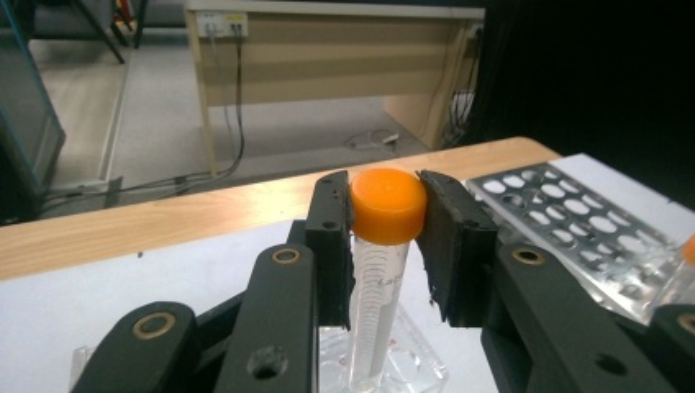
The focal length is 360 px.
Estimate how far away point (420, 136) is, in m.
1.973
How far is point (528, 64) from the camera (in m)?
1.283
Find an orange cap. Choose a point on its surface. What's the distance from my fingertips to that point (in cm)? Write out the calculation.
Where the fingertips would meet: at (379, 202), depth: about 11.2 cm
Orange cap: at (387, 192), depth: about 10.0 cm
Ahead = object depth - fingertip depth = 10.0 - 11.2 = -1.2 cm
Right of the fingertips: about 0.1 cm
Down from the fingertips: about -0.3 cm
Total distance = sqrt(ahead^2 + right^2 + down^2) = sqrt((-1.2)^2 + 0.1^2 + (-0.3)^2) = 1.2 cm
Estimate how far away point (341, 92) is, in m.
1.571
